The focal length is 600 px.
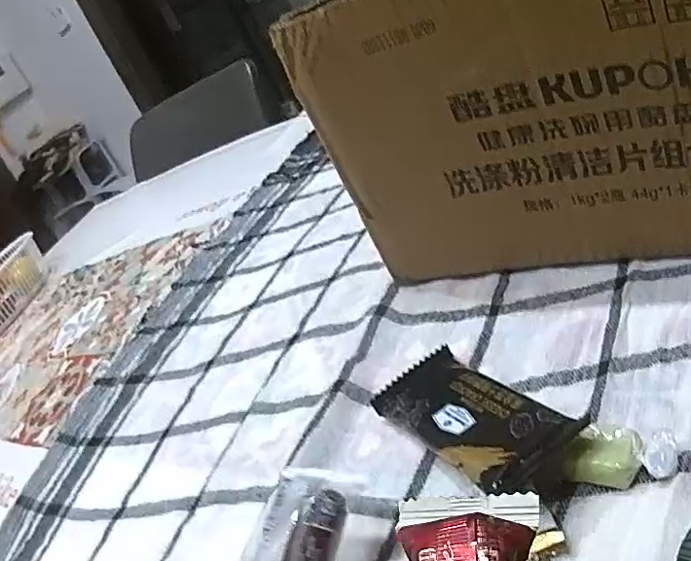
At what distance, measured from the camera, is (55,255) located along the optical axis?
1.046 metres

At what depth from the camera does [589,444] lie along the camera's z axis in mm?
167

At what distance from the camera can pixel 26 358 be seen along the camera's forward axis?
0.621 m

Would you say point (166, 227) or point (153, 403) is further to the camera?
point (166, 227)

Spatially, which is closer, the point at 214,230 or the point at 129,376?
the point at 129,376

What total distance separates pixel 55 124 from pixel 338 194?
7.361 feet

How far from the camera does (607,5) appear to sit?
18.4cm

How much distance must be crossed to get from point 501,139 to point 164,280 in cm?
38.3

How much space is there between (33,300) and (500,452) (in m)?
0.863

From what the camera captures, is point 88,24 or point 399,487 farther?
point 88,24

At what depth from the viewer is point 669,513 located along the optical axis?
147 millimetres

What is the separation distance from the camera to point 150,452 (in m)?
0.315

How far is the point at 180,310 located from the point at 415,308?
0.227 metres

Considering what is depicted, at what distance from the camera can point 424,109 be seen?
0.243 meters

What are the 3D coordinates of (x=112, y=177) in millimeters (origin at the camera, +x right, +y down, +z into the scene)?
(-925, -440, 2239)

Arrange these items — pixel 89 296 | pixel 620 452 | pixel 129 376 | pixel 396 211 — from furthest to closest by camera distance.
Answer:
pixel 89 296, pixel 129 376, pixel 396 211, pixel 620 452

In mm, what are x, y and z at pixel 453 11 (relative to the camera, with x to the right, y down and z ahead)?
(35, -104, 211)

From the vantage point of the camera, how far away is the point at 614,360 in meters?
0.207

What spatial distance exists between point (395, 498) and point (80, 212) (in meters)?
2.293

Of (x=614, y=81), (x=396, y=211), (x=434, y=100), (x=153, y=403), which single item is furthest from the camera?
(x=153, y=403)

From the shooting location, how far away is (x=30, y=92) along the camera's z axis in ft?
7.211

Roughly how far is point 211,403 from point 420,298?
127 millimetres

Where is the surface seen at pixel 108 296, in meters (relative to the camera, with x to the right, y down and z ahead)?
(-0.255, 0.006, 0.612)
